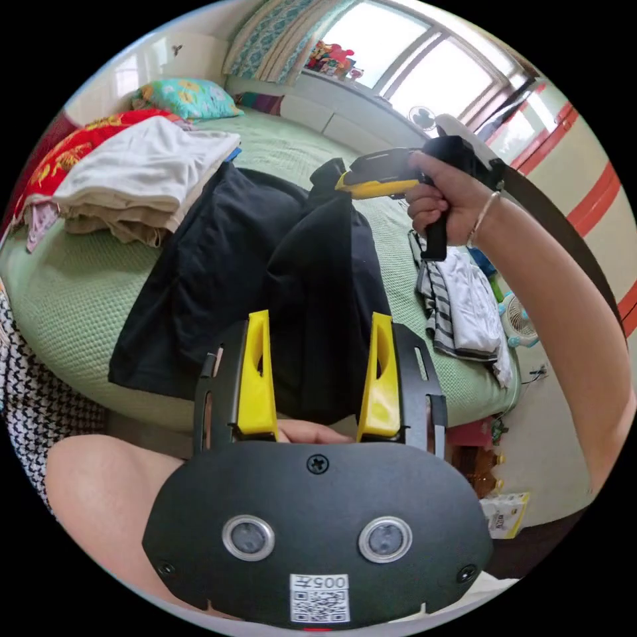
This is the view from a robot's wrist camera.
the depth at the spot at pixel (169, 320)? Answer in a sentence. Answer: The spot at pixel (169, 320) has a depth from the camera of 166 mm.
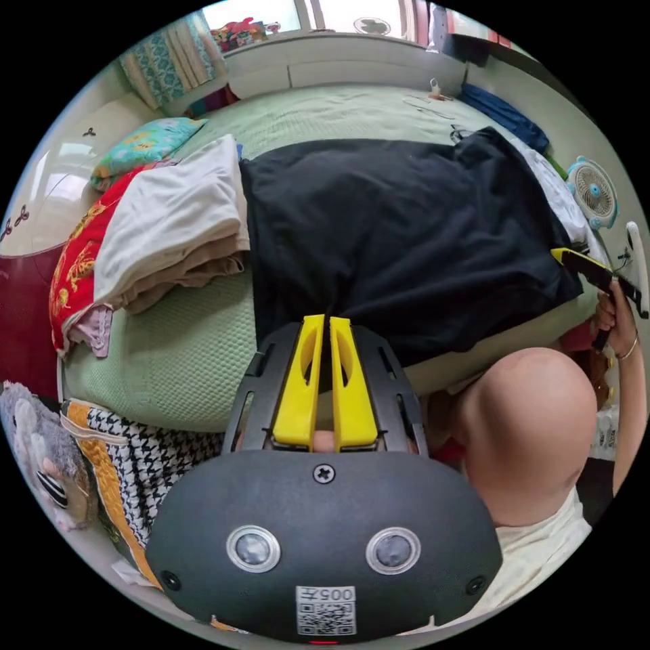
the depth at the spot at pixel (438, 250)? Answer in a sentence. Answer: The spot at pixel (438, 250) has a depth from the camera of 219 mm.
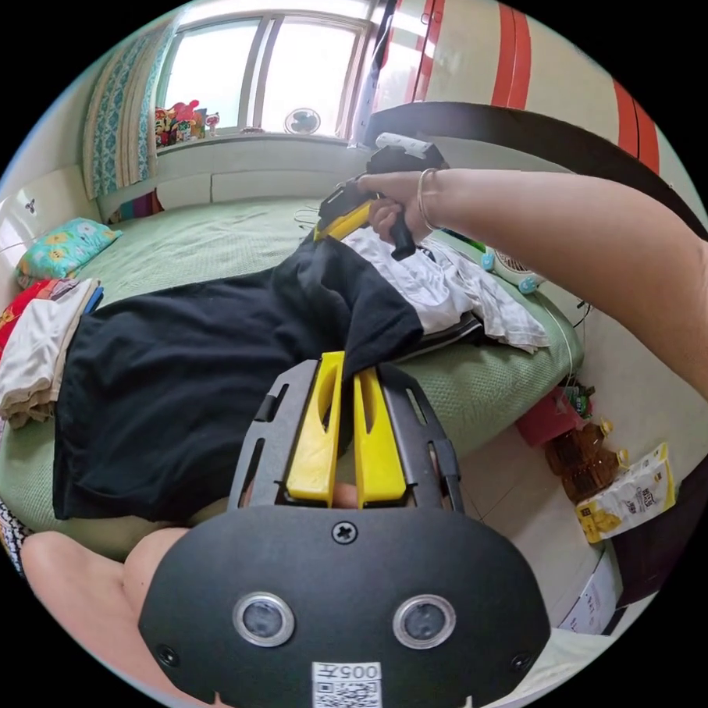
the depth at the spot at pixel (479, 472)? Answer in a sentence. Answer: The spot at pixel (479, 472) has a depth from the camera of 785 mm.
